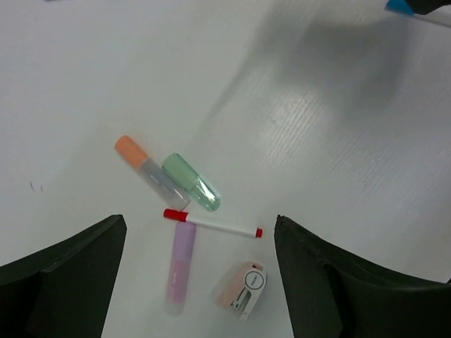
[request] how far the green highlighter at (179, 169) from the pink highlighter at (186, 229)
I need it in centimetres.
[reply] Close to 7.4 centimetres.
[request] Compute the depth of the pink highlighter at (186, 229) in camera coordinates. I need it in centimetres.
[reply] The depth is 37.4 centimetres.
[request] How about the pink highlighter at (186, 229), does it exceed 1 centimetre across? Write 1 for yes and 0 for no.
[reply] 1
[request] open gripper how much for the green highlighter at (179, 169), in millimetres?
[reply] 23 millimetres wide.
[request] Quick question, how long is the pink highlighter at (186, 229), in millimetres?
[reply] Best guess, 120 millimetres.
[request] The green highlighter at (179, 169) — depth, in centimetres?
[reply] The camera is 36.9 centimetres from the green highlighter at (179, 169).
